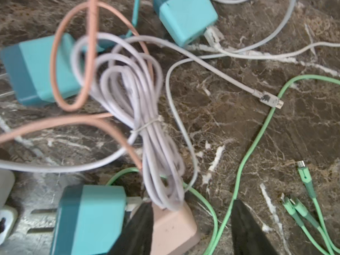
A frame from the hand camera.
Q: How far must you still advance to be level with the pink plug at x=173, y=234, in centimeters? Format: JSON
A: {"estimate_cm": 2.0}
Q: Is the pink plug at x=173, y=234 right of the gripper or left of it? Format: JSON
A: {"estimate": "left"}
